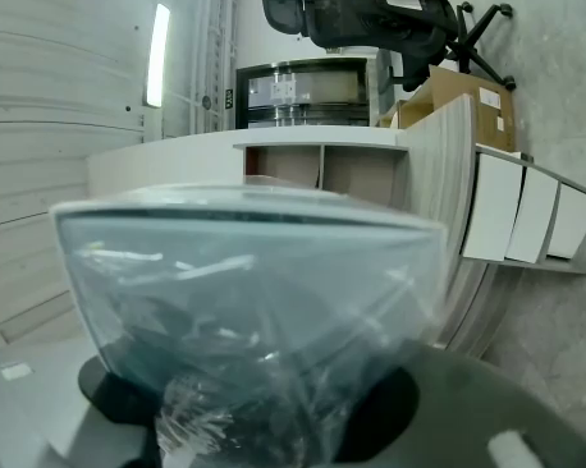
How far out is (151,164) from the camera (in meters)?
0.864

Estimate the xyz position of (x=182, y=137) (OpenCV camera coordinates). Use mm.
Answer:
(-537, -492, 796)

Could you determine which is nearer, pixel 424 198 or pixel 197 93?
pixel 424 198

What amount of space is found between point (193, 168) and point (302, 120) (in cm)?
276.6

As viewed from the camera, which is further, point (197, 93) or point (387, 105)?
point (387, 105)

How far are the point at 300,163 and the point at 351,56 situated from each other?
320.0cm

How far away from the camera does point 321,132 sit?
705mm

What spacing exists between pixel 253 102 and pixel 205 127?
3.770 ft

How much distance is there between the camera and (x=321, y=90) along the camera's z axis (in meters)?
2.804

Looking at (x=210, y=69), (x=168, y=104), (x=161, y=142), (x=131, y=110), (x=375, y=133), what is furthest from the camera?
(x=210, y=69)

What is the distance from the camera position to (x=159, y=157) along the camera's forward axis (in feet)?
2.772

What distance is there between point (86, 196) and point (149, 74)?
1.222 meters

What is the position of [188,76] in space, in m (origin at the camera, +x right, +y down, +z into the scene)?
(-1.298, -2.167, 1.887)

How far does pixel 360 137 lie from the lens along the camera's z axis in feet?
2.255

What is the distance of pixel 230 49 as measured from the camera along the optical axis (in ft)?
8.237

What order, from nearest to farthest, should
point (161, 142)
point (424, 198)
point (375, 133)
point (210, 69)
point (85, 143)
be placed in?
point (424, 198)
point (375, 133)
point (161, 142)
point (85, 143)
point (210, 69)

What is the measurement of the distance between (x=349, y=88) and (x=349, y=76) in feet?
0.750

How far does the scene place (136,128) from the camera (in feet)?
4.672

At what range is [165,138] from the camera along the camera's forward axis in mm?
1825

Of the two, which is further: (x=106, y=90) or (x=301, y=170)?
(x=106, y=90)

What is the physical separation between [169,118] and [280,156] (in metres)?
2.081

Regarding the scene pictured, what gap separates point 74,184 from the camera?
3.044ft

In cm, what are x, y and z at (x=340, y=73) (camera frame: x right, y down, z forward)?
(91.9, -259.5, 266.6)
